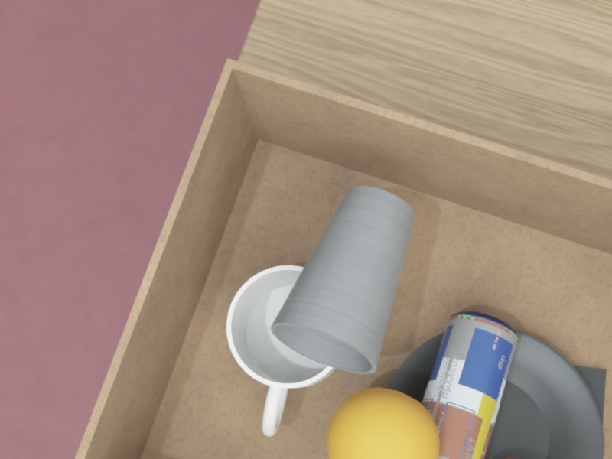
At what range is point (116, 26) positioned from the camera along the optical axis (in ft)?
5.494

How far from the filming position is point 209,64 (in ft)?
5.418

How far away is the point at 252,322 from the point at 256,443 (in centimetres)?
9.6

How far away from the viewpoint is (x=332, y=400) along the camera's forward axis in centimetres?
69.3

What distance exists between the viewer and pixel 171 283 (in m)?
0.601

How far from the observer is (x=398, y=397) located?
0.563 metres

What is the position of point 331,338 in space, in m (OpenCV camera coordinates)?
(0.018, 0.075, 0.598)

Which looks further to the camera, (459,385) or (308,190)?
(308,190)

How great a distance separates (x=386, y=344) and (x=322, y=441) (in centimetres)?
9.2

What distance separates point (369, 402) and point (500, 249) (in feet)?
0.696

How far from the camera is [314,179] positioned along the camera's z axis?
726mm

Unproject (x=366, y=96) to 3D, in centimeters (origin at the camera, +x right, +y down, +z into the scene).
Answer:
(5.2, -11.4, 73.9)

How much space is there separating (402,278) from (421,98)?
0.156 meters

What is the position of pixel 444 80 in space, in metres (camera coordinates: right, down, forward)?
(0.117, -0.127, 0.738)

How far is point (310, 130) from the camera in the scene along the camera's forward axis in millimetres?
652

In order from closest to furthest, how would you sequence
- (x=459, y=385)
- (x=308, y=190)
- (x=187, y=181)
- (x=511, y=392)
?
(x=187, y=181) < (x=459, y=385) < (x=511, y=392) < (x=308, y=190)

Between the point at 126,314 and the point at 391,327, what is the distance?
961 mm

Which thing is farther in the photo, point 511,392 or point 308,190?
point 308,190

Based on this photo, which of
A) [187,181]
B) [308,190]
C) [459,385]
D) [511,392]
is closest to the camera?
[187,181]

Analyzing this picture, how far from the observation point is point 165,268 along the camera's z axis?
572mm

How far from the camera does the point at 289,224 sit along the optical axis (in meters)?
0.720

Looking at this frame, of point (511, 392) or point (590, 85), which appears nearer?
point (511, 392)

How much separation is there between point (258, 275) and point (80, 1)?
48.80 inches
